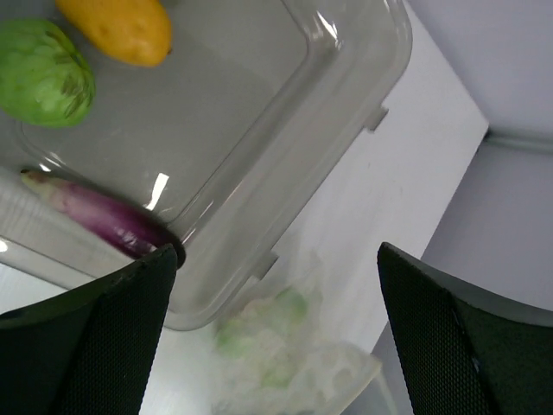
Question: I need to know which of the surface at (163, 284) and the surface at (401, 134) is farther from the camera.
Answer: The surface at (401, 134) lies farther out.

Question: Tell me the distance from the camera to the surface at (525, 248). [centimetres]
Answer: Somewhere near 66.5 centimeters.

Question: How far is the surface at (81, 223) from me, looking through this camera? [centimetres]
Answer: Close to 31.2 centimeters.

